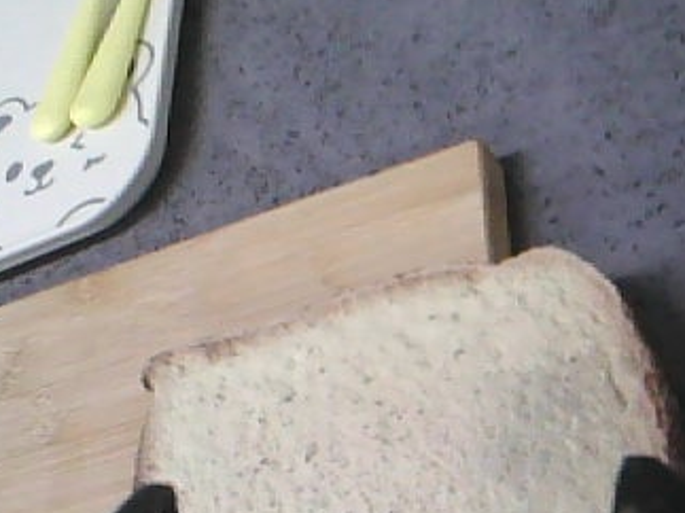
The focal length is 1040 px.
Depth estimate for the surface at 558,242, please. Measure in millimeters. 285
From the camera, how far is the surface at 448,34? Measure in millimeters. 357
Need depth of the surface at 404,45 from the camera. Measure in millimeters. 367
What's the camera depth reading for the surface at 49,1? Measure in millimeters. 519
What's the depth to the surface at 141,503? Measure in millimeters. 107
Say the depth of the surface at 317,136. Measure in millimeters. 364
